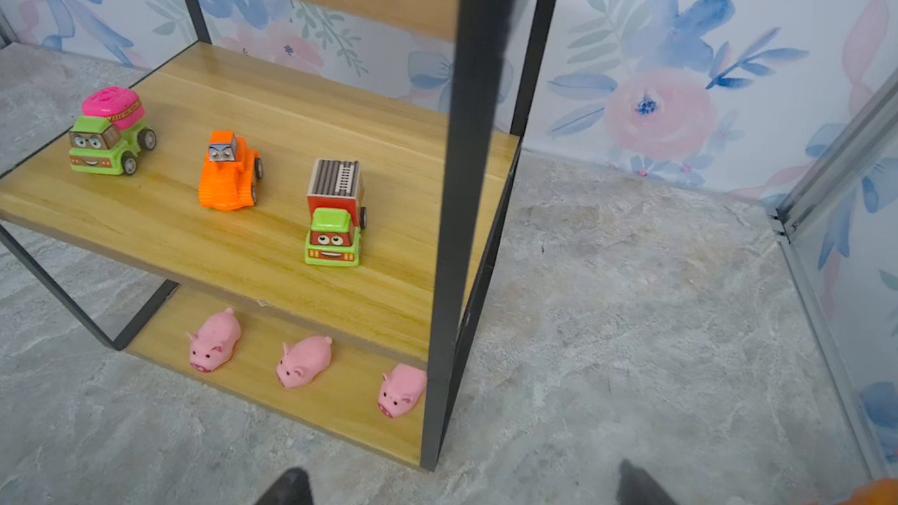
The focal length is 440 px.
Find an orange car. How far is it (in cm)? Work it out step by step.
Location: (233, 165)
Edges: (225, 210), (239, 137)
Size in the image = √((239 − 225)² + (210 − 137)²) = 74 px
Real size ≈ 4.5 cm
Distance from the camera = focal length × real size ÷ size in the image = 440 × 4.5 ÷ 74 = 26.8 cm
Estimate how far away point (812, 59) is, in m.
0.508
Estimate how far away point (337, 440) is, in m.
0.364
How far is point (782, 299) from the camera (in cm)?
51.4
